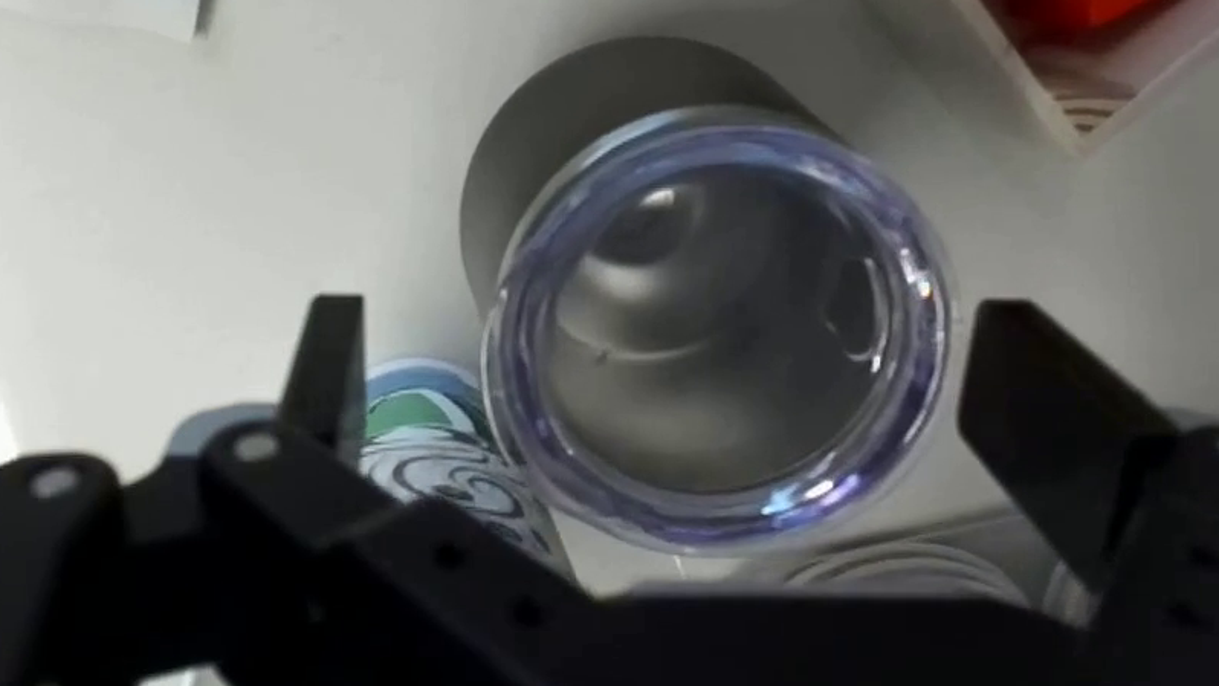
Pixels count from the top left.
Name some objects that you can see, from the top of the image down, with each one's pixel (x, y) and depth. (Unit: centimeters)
gray cup with clear lid: [712, 323]; 26.1 cm
white patterned can: [428, 430]; 29.2 cm

